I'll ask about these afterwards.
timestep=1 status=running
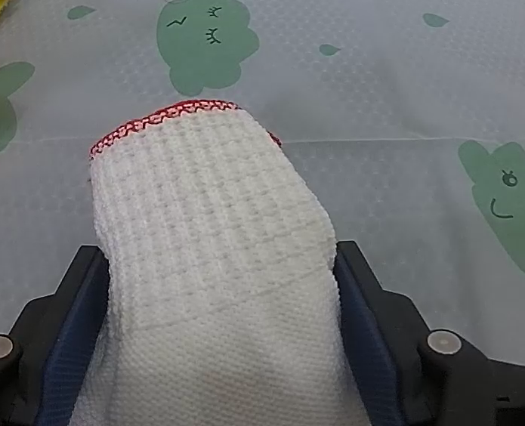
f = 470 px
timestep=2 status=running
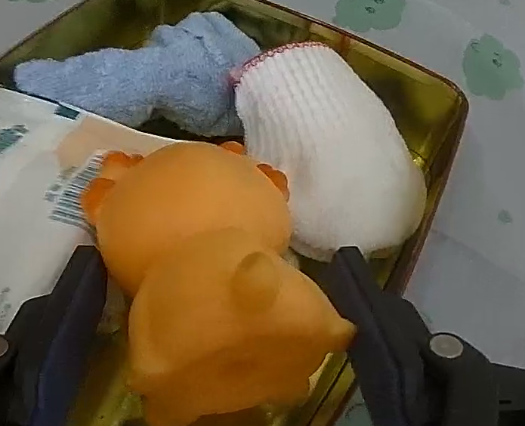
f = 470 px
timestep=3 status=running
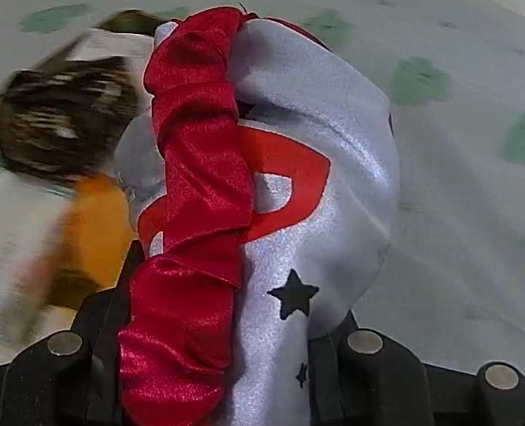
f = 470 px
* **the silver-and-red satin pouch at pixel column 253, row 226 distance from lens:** 9 cm
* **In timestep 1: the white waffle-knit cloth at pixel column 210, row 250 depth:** 10 cm
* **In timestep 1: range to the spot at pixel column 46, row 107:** 15 cm
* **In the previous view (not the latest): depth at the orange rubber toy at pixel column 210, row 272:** 9 cm
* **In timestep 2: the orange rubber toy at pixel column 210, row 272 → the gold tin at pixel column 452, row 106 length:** 13 cm
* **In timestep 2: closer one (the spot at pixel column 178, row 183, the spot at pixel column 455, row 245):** the spot at pixel column 178, row 183
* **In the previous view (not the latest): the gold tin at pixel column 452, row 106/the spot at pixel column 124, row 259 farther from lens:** the gold tin at pixel column 452, row 106
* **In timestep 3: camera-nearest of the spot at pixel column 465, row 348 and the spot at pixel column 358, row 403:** the spot at pixel column 358, row 403
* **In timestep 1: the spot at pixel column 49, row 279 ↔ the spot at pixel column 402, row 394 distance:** 10 cm
